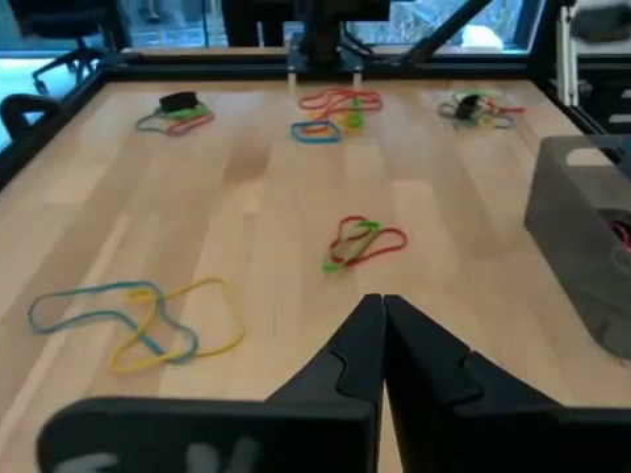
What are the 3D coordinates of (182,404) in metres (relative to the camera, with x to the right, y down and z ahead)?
(-0.011, 0.014, 0.036)

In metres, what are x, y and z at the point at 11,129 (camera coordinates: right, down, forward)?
(-0.414, -0.146, 0.591)

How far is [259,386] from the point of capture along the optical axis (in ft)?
0.949

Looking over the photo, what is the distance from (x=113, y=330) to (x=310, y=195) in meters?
0.233

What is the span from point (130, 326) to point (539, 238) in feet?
1.179

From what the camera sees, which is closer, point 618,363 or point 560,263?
point 618,363

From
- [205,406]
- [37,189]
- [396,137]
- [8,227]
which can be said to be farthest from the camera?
[396,137]

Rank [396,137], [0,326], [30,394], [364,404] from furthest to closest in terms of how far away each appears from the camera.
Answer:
[396,137] → [0,326] → [30,394] → [364,404]

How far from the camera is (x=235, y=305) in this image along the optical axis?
345 millimetres

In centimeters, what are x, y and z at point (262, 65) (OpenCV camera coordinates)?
(-9.0, -29.1, 72.7)

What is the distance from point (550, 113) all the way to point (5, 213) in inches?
27.80

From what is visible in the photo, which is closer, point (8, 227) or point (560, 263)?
point (560, 263)

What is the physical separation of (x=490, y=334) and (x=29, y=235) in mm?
428

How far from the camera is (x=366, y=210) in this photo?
440 millimetres

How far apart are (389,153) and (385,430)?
35.4 cm

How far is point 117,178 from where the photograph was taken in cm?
49.6

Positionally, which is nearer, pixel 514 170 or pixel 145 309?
pixel 145 309

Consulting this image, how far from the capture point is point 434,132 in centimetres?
57.4

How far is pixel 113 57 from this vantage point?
29.87 inches

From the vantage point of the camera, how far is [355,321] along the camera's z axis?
88 mm

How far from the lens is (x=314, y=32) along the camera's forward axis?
2.215ft

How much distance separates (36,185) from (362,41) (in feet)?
1.838

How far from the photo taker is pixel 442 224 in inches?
16.63
